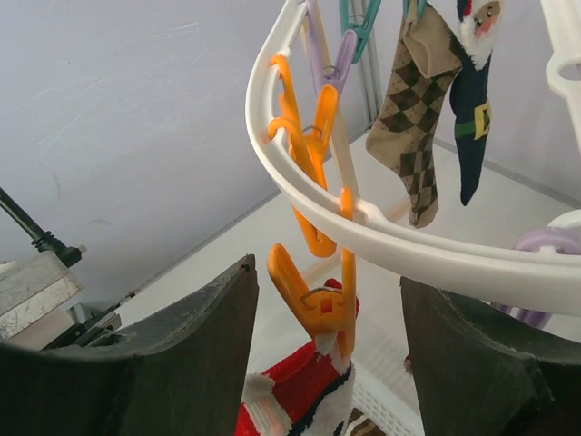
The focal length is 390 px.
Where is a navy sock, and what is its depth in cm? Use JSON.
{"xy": [472, 100], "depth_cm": 35.7}
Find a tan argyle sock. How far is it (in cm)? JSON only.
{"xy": [413, 109], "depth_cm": 35.9}
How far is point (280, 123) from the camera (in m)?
0.157
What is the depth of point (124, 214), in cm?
67.6
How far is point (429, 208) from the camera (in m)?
0.482
